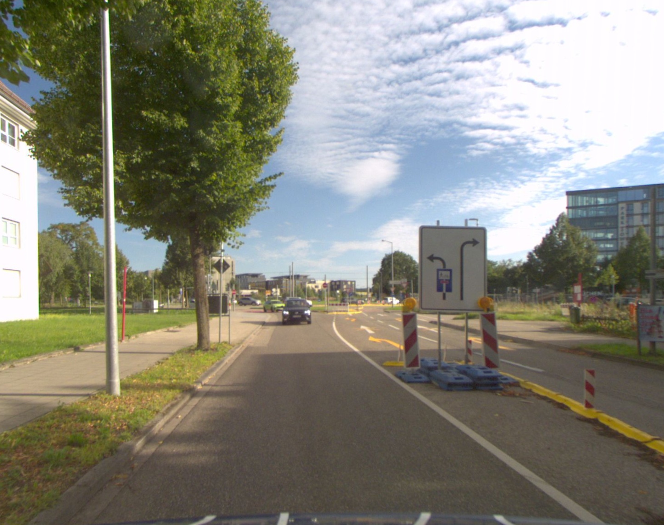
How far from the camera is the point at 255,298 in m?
74.8

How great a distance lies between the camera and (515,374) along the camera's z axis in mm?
9283

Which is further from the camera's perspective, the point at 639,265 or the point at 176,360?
the point at 639,265

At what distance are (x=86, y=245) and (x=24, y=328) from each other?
4481 centimetres

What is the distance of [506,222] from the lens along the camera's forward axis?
7839 mm

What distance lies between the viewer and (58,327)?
17544 millimetres

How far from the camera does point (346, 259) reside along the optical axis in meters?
8.25

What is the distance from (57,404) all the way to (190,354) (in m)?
5.32

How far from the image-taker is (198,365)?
374 inches

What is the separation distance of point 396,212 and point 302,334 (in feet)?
40.6

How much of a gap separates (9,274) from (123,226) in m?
14.1

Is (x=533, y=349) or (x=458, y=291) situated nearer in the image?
(x=458, y=291)

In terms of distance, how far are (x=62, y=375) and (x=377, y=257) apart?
22.8 ft

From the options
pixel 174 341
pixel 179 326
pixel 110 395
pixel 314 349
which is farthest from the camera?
pixel 179 326

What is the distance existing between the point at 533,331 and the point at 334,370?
1230 cm

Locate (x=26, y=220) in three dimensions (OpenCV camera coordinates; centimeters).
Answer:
(-1743, -244, 2221)

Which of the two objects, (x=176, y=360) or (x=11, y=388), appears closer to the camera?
(x=11, y=388)

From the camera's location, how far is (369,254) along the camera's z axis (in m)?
8.15

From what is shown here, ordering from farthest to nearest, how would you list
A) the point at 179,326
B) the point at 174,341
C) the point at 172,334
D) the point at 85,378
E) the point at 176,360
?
the point at 179,326
the point at 172,334
the point at 174,341
the point at 176,360
the point at 85,378

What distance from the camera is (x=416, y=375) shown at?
789 cm

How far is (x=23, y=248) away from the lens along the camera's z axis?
21760mm

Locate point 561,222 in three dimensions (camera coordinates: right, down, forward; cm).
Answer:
(3590, -590, 7238)

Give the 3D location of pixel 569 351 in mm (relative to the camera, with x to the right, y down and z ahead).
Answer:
(6624, 2586, 12528)
